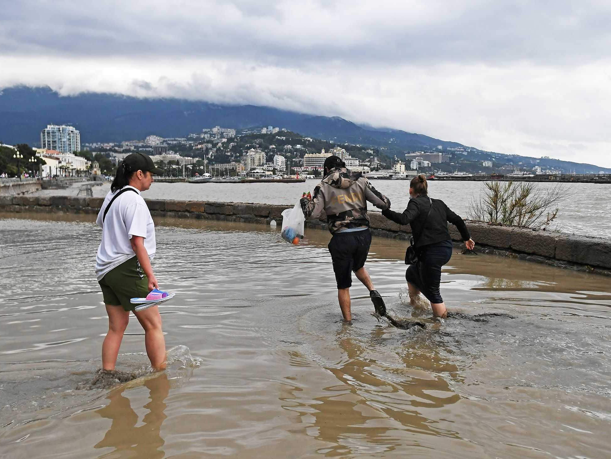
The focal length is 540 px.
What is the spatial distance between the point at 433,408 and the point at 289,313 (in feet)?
9.20

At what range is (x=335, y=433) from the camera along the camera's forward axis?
125 inches

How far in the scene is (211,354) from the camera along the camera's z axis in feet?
15.2

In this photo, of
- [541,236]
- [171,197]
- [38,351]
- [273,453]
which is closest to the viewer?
[273,453]

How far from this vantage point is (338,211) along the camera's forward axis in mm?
5462

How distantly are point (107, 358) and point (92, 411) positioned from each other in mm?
527

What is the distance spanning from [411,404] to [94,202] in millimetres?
22138

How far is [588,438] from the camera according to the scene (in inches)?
122

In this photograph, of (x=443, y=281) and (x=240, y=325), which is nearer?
(x=240, y=325)

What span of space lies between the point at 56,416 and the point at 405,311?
3.88 meters

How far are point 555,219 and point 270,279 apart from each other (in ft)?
66.4

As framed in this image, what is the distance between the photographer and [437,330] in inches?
210

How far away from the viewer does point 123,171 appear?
3.76 metres

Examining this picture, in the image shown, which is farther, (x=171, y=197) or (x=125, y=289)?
(x=171, y=197)

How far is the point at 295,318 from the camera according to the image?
5.91m

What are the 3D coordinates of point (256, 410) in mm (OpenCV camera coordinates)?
(-315, 1174, 3514)

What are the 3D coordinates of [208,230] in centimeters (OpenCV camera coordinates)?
(-298, 3, 1659)

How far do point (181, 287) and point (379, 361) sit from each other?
3.91m

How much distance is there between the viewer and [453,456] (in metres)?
2.88

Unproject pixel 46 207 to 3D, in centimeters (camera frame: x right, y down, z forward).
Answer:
(-1169, -100, 2462)

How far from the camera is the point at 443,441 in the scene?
3.05 m

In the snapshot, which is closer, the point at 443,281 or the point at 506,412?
the point at 506,412

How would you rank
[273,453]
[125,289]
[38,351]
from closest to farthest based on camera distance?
[273,453]
[125,289]
[38,351]
